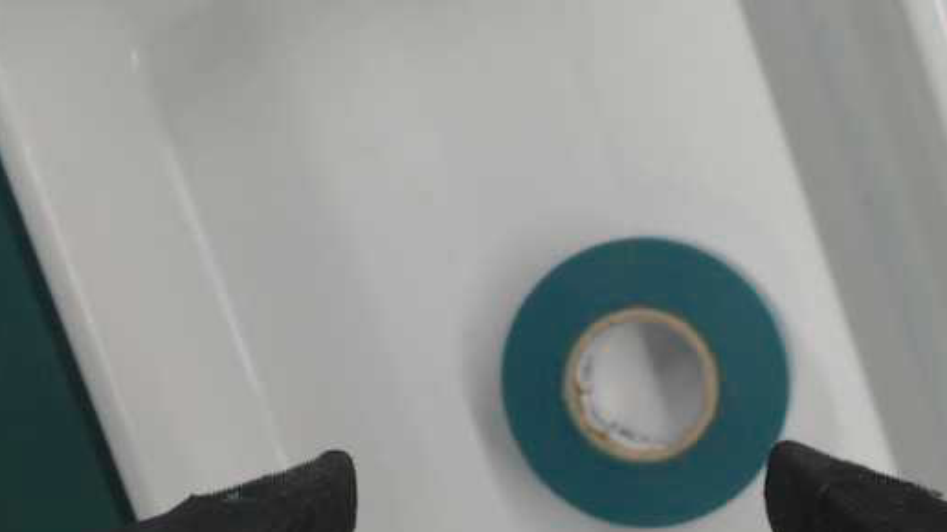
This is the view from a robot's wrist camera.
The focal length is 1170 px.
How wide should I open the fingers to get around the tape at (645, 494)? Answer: ~2.7 in
